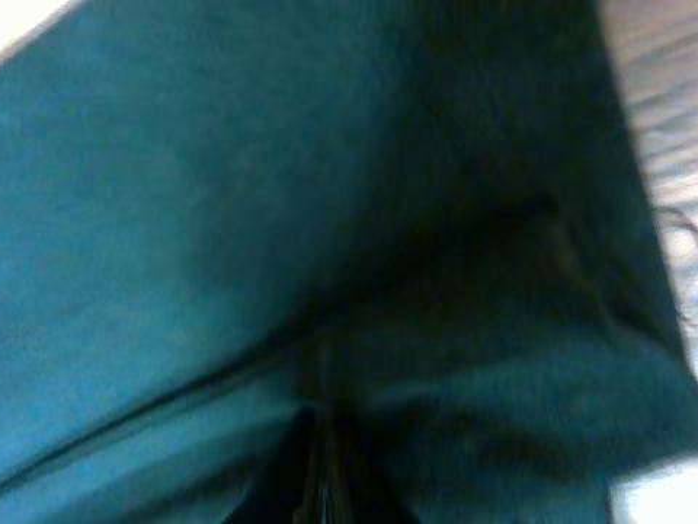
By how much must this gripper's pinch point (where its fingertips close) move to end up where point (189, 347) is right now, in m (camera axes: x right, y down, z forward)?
(-0.030, -0.016, 0.009)

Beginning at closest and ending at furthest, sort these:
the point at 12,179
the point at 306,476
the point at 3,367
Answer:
the point at 306,476 → the point at 12,179 → the point at 3,367

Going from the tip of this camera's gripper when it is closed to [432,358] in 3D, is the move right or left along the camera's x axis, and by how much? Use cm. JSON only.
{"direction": "right", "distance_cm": 2.2}

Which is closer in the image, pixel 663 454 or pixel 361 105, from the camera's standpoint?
pixel 361 105

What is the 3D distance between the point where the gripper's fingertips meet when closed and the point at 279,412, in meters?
0.016

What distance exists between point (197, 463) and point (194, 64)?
0.094 meters

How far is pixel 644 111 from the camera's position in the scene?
0.071 metres

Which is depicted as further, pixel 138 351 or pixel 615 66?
pixel 138 351

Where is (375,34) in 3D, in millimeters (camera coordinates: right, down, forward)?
(4, -34, 70)

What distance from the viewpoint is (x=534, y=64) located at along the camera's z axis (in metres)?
0.070

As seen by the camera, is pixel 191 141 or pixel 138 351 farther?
pixel 138 351

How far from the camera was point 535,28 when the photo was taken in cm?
6.7

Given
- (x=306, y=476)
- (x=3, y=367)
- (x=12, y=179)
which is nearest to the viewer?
(x=306, y=476)

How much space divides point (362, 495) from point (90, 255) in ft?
0.241

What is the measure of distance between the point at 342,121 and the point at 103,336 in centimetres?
7.3

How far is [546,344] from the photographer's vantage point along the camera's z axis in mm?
91

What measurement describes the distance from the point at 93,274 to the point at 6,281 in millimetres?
22

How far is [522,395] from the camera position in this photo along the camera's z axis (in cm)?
9.7

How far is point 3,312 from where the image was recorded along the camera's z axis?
0.342ft

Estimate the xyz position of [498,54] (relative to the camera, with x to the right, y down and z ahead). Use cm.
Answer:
(2.2, -3.0, 7.0)

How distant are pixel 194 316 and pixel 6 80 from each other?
0.184 feet

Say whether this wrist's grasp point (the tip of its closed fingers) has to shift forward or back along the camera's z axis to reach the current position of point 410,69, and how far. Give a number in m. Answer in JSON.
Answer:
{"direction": "back", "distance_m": 0.022}

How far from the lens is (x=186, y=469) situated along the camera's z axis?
4.68 inches

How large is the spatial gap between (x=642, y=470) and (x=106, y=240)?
0.126 metres

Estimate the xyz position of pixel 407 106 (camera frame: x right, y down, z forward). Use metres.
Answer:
(0.009, -0.025, 0.075)

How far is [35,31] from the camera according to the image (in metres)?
0.077

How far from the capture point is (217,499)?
0.121 metres
